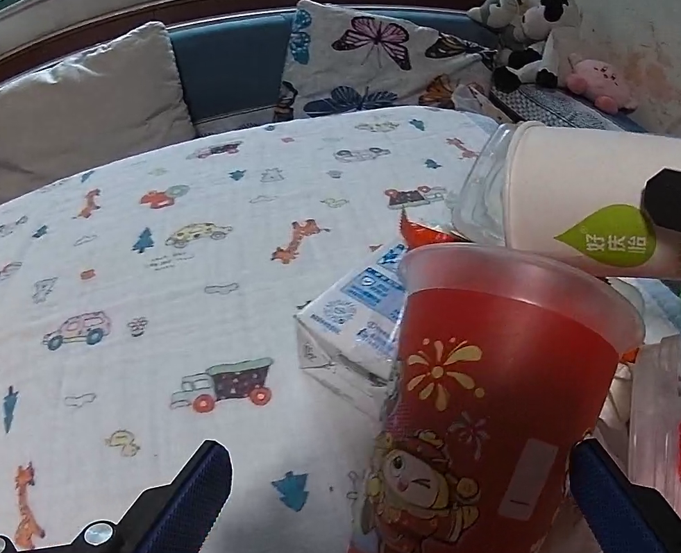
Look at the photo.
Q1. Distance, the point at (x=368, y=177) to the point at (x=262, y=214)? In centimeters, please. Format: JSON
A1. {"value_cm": 10.2}

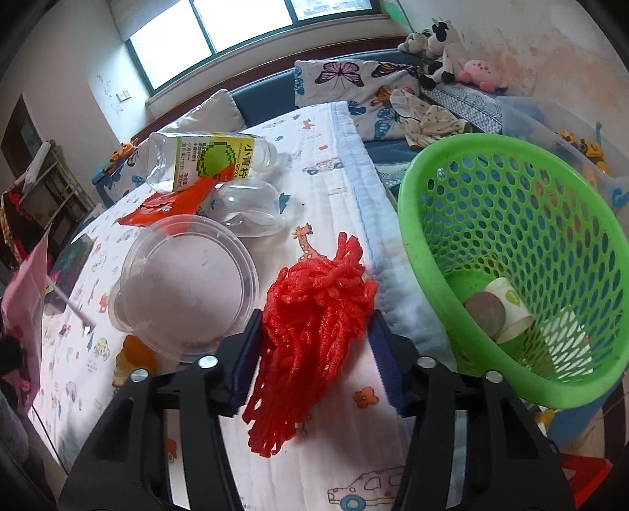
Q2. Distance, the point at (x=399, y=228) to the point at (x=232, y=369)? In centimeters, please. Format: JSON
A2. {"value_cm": 14.4}

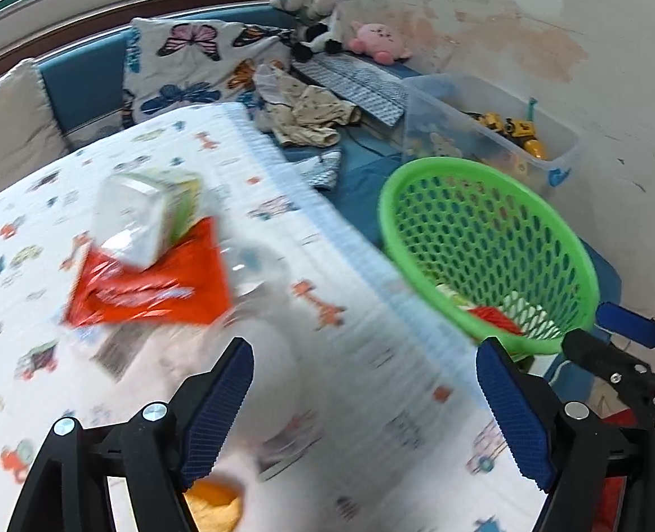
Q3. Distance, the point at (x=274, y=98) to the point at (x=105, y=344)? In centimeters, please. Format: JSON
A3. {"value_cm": 98.7}

